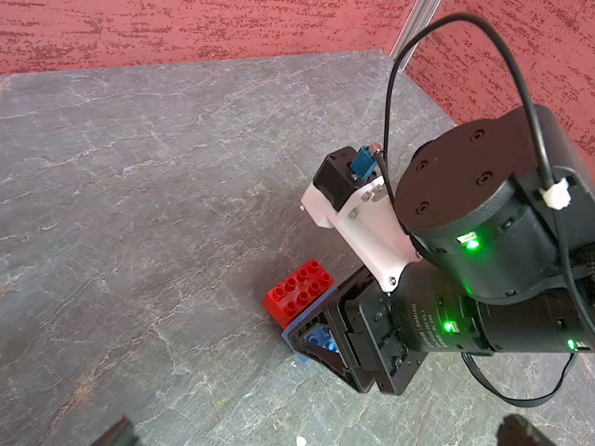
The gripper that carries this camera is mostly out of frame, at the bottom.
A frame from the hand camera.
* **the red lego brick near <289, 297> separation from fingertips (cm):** 23.9
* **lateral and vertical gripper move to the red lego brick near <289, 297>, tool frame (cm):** left 2.8 and down 11.5
